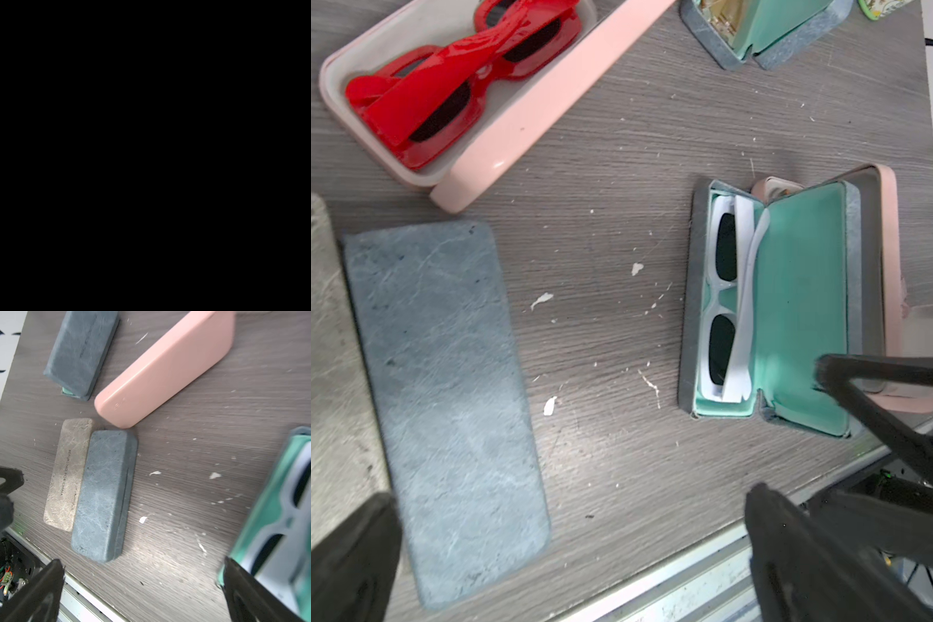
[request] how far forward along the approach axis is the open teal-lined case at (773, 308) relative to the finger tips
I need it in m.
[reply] 0.199 m
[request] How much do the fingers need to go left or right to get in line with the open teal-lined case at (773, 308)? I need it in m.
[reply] right 0.158 m
